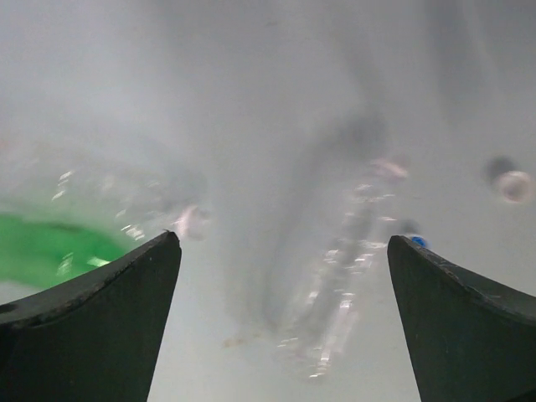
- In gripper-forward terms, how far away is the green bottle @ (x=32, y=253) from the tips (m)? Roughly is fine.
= 0.07
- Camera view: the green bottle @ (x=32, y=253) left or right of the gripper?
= left
